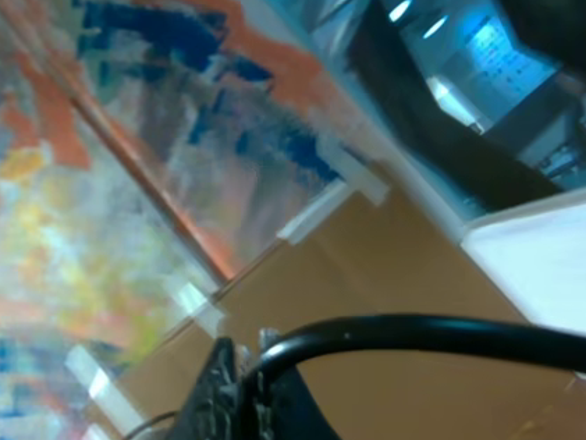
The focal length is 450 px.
1. Estimate the distance from the camera to pixel [59, 398].
87.8 centimetres
2. Give me the depth of pixel [152, 139].
99.7 centimetres
3. Please give distance of pixel [219, 21] from pixel [67, 268].
67.7 centimetres
4. Estimate the distance from the camera to pixel [219, 21].
106.9 centimetres
5. In this picture, how far from the camera is pixel [67, 268]?
92.1 centimetres
